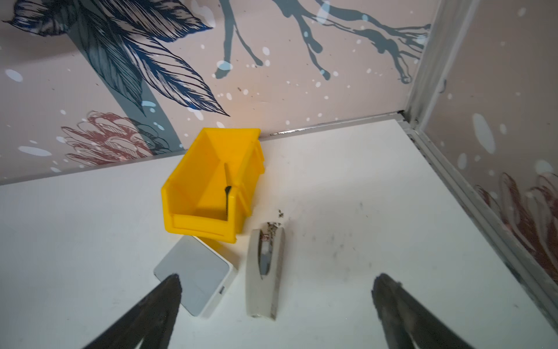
fingertip distance (the yellow bin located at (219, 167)): 34.5 cm.
